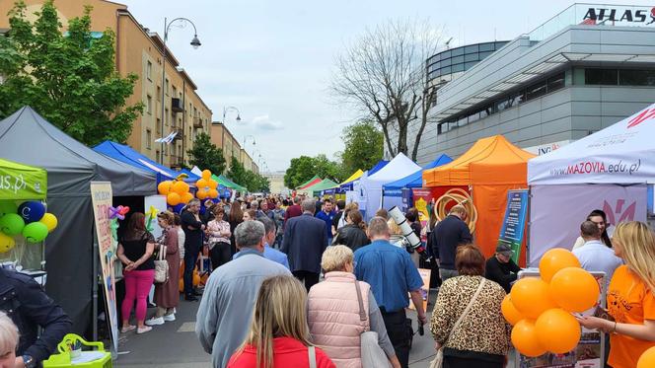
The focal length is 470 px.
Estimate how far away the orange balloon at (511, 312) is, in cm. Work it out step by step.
Edges: (502, 300), (517, 322)
Real size ≈ 18.3 cm
Size in pixels = √((517 − 502)² + (322 − 300)²) = 27 px
Distance from the camera = focal length × real size / size in pixels = 470 × 18.3 / 27 = 318.6 cm
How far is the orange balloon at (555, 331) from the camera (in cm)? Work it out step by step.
Edges: (534, 330), (581, 330)
Real size ≈ 28.5 cm
Size in pixels = 581 − 534 = 47 px
Distance from the camera = focal length × real size / size in pixels = 470 × 28.5 / 47 = 285.0 cm
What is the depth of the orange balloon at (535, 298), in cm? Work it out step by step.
Edges: (520, 279), (542, 313)
Real size ≈ 26.4 cm
Size in pixels = √((542 − 520)² + (313 − 279)²) = 40 px
Distance from the camera = focal length × real size / size in pixels = 470 × 26.4 / 40 = 310.2 cm
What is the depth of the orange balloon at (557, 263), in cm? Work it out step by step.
Edges: (539, 275), (577, 259)
Real size ≈ 27.6 cm
Size in pixels = √((577 − 539)² + (275 − 259)²) = 41 px
Distance from the camera = focal length × real size / size in pixels = 470 × 27.6 / 41 = 316.4 cm
